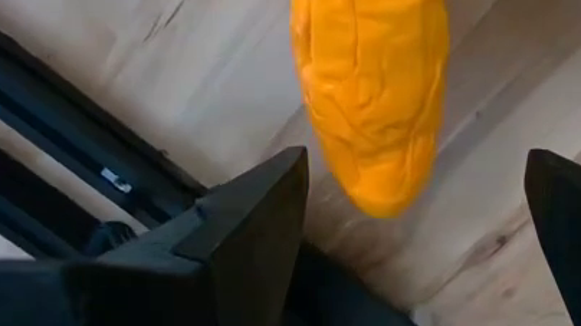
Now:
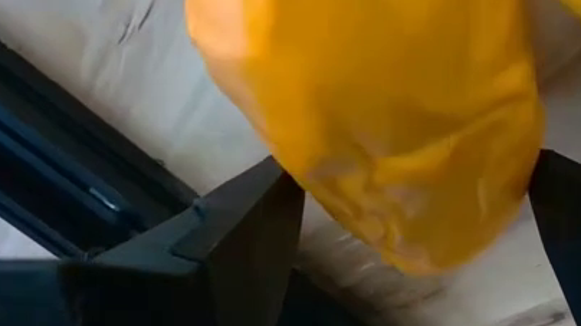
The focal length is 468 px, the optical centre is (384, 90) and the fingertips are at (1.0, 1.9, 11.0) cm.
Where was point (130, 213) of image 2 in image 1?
[139, 191]
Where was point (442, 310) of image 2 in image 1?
[413, 259]
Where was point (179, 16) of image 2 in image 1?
[201, 12]
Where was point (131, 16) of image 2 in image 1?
[160, 16]
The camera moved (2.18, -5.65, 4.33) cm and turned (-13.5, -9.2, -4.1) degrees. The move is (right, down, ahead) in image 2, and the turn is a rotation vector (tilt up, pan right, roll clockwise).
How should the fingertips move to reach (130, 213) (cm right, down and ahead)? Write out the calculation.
Match in image 1: (139, 191)
Lens distortion: small
With the camera's turn undone = (139, 191) rotated by (13.5, 9.2, 4.1) degrees = (229, 63)
Shift in y = 63 - 213 = -150 px
Pixels from centre = 63 - 90 = -27 px
Depth = (focal length × move down - pixels from centre × move ahead) / shift = (468 × (-5.65) - (-27) × 4.33) / (-150) = (-2644.2 - (-116.91)) / (-150) = -2527.29 / (-150) = 16.8 cm
Right of the camera = (x - centre x) × depth / focal length = (130 - 384) × 16.8 / 468 = -9.1 cm
Down from the camera = (y - centre y) × depth / focal length = (213 - 90) × 16.8 / 468 = 4.4 cm
From the fingertips = (right, down, depth) - fingertips = (-9.1, 4.4, 16.8) - (1.0, 1.9, 11.0) = (-10.1, 2.5, 5.8) cm
Would the fingertips close on that exact spot? no
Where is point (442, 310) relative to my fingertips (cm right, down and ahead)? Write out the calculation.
Match in image 1: (413, 259)
Lens distortion: small
With the camera's turn undone = (413, 259) rotated by (13.5, 9.2, 4.1) degrees = (478, 148)
Shift in y = 148 - 310 = -162 px
Pixels from centre = 148 - 90 = 58 px
Depth = (focal length × move down - pixels from centre × move ahead) / shift = (468 × (-5.65) - 58 × 4.33) / (-162) = (-2644.2 - 251.14) / (-162) = -2895.34 / (-162) = 17.9 cm
Right of the camera = (x - centre x) × depth / focal length = (442 - 384) × 17.9 / 468 = 2.2 cm
Down from the camera = (y - centre y) × depth / focal length = (310 - 90) × 17.9 / 468 = 8.4 cm
From the fingertips = (right, down, depth) - fingertips = (2.2, 8.4, 17.9) - (1.0, 1.9, 11.0) = (1.2, 6.5, 6.9) cm
Would the fingertips close on that exact spot? no
